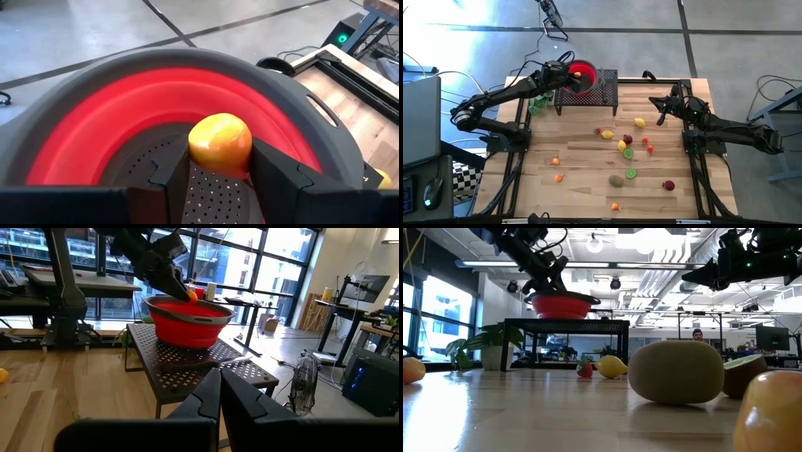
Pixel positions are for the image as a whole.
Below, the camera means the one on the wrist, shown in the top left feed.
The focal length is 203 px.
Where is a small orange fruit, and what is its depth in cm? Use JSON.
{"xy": [221, 142], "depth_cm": 8.6}
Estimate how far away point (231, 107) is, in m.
0.167
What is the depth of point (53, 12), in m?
1.860
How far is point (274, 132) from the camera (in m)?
0.151
